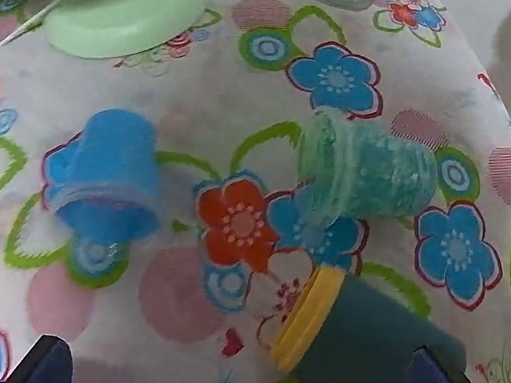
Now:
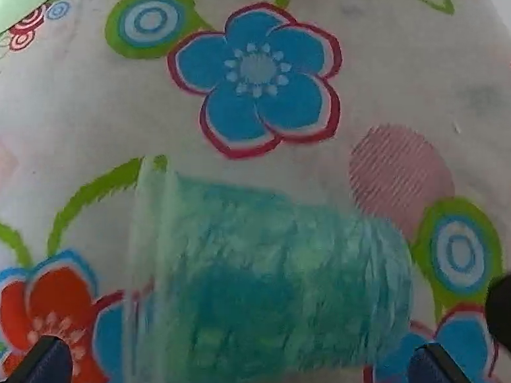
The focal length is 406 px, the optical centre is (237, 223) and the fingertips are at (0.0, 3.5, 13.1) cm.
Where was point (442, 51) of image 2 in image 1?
[436, 70]
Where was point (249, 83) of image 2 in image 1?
[333, 86]
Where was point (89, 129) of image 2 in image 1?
[244, 107]
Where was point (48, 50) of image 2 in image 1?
[203, 59]
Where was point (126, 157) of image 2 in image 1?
[272, 122]
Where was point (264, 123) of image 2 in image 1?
[345, 107]
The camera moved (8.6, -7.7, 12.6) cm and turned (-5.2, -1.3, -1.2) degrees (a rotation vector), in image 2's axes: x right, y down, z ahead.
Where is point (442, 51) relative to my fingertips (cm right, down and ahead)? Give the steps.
Same point in image 1: (436, 70)
Lens distortion: too large to triangulate
Depth ≈ 19.6 cm
Right of the camera ≈ 11.8 cm
Down from the camera ≈ -9.9 cm
From the fingertips = (right, down, depth) − fingertips = (11.8, -9.9, 19.6) − (0.0, 3.5, 13.1) = (11.8, -13.4, 6.5) cm
Between the fingers? no
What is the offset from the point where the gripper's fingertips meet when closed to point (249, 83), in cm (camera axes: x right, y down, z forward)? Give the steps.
Same point in image 1: (333, 86)
Lens distortion: too large to triangulate
Depth ≈ 18.6 cm
Right of the camera ≈ 0.6 cm
Down from the camera ≈ -6.7 cm
From the fingertips = (right, down, depth) − fingertips = (0.6, -6.7, 18.6) − (0.0, 3.5, 13.1) = (0.6, -10.2, 5.5) cm
Between the fingers? no
